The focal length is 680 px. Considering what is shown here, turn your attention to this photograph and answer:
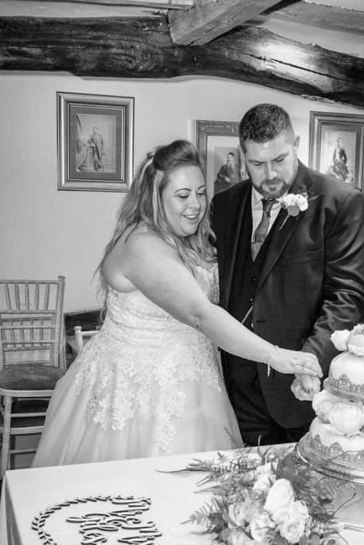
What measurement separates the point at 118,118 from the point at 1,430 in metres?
2.31

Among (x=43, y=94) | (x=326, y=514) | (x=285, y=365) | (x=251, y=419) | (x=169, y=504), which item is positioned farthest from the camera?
(x=43, y=94)

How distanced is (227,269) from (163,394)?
0.63m

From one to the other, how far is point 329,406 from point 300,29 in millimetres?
3092

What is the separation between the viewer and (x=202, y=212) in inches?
101

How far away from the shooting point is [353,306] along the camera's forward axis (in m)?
2.60

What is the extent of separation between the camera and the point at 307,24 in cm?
398

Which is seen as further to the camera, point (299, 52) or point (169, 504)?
point (299, 52)

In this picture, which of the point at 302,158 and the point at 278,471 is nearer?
the point at 278,471

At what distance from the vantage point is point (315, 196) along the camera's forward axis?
272 centimetres

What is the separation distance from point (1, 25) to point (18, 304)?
5.78 feet

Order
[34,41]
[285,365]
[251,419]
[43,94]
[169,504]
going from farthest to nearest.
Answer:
1. [43,94]
2. [34,41]
3. [251,419]
4. [285,365]
5. [169,504]

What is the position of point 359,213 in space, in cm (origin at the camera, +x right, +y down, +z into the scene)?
(72, -24, 272)

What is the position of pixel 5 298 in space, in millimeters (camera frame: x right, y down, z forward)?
(-1202, 179, 4680)

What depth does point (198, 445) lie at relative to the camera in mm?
2384

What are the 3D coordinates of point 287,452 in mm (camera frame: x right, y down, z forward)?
(310, 530, 1955)

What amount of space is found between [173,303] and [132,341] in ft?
0.97

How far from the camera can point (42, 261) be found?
15.9 feet

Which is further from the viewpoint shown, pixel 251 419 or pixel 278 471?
pixel 251 419

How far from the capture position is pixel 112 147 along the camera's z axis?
487 cm

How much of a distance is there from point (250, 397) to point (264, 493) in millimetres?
1412

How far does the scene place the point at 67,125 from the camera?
4740 mm

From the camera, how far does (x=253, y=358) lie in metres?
2.19
